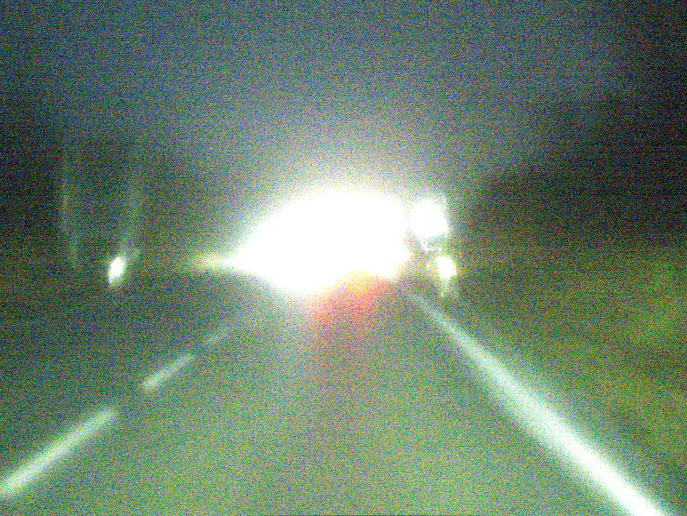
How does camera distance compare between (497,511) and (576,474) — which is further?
(576,474)

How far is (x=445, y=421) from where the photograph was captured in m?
11.9

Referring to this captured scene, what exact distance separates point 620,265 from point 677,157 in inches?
202

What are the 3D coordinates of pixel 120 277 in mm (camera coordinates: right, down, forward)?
(-6296, 546, 41690)

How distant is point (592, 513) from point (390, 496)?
1173mm

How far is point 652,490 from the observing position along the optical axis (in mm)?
8506

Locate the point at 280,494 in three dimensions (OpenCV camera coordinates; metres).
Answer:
(-0.37, 1.38, 8.69)

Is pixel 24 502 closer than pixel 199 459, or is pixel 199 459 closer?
pixel 24 502

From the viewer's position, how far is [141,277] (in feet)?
138

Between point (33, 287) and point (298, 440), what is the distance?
30.3 meters

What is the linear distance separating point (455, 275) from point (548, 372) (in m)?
24.4

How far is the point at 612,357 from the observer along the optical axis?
63.8 ft

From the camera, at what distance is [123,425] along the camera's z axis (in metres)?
11.9

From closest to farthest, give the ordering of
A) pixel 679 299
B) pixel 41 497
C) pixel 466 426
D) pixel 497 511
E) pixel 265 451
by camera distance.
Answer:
pixel 497 511 < pixel 41 497 < pixel 265 451 < pixel 466 426 < pixel 679 299

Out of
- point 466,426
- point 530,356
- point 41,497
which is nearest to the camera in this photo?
point 41,497

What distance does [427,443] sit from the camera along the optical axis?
1098 centimetres

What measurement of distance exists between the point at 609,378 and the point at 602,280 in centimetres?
2038

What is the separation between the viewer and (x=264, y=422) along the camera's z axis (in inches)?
479

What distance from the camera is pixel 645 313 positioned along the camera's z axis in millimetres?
28244

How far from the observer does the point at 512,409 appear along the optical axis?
13461mm

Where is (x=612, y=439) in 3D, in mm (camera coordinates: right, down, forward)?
(1997, 1338, 10900)

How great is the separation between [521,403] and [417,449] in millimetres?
3189

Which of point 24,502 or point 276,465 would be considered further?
point 276,465
